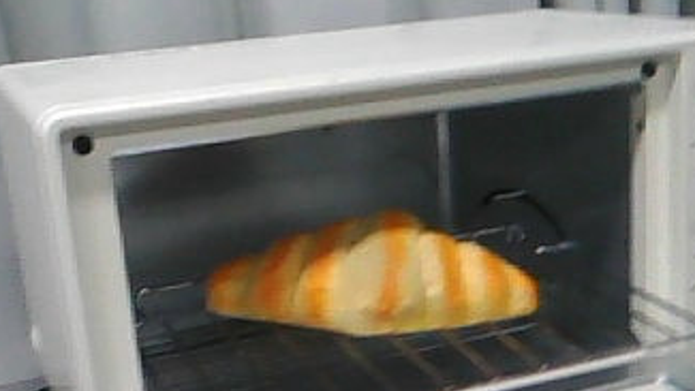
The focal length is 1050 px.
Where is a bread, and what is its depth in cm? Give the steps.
Pixel: (368, 274)
Edges: (209, 286), (509, 263)
Span in the image = √((509 − 209)² + (286 − 263)²) = 301 px
Physical span ≈ 14.0 cm
Distance = focal length × physical span / span in the image = 1050 × 14.0 / 301 = 48.8 cm
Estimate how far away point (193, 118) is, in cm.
41.1
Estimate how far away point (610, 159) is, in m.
0.538
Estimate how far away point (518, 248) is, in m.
0.621
